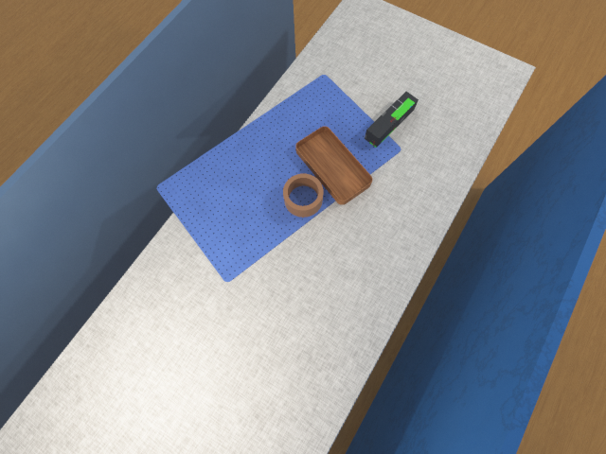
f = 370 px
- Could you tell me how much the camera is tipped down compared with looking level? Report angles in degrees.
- 71°
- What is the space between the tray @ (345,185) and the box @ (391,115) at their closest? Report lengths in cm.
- 6.7 cm
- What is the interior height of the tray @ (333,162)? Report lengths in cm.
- 2.4 cm
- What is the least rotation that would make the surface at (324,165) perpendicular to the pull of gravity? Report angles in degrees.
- 0°
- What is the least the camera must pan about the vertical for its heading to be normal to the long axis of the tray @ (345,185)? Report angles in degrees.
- 54°
